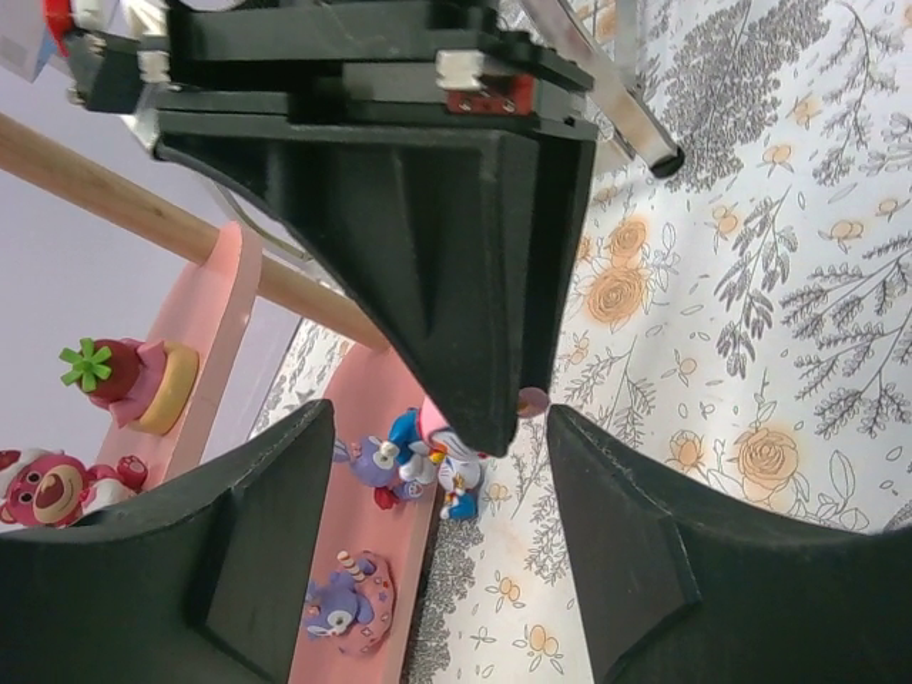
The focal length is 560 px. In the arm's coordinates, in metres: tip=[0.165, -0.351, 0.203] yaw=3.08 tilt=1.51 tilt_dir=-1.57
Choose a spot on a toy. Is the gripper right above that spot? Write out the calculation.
Toy: pixel (140, 381)
Spot straight below the gripper: (439, 414)
Error right in the picture ≈ -0.189 m
Error up in the picture ≈ 0.078 m
Picture right, in the arm's axes = (cos(yaw), sin(yaw)) = (cos(3.08), sin(3.08)) = (-0.998, 0.062)
Picture up, in the arm's axes = (-sin(yaw), cos(yaw)) = (-0.062, -0.998)
Move = error right · picture right + error up · picture up = -0.189 · (-0.998, 0.062) + 0.078 · (-0.062, -0.998) = (0.184, -0.090) m
New position = tip + move = (0.165, -0.351) + (0.184, -0.090) = (0.349, -0.441) m
Distance to move = √(0.184² + (-0.090)²) = 0.205 m
Lined up (within 0.02 m)? 0.205 ≥ 0.02, so no
